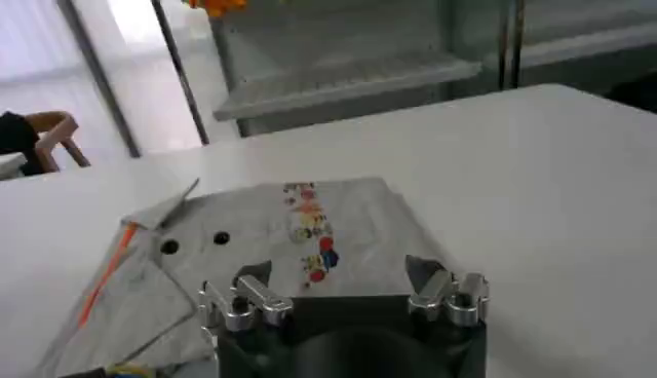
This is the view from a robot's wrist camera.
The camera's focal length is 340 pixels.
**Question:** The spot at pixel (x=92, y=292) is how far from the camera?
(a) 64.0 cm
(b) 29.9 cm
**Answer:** b

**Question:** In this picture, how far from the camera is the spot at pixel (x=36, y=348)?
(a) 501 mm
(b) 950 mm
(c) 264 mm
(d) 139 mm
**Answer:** c

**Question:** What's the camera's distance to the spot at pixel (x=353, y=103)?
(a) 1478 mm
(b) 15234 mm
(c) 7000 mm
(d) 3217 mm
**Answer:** a

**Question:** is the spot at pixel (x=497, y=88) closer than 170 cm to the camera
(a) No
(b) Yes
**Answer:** b

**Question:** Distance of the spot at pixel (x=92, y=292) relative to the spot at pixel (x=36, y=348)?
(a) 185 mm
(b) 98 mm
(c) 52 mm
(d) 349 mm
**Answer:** c

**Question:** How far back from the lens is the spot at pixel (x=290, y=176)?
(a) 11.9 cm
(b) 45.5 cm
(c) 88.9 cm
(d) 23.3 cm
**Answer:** b

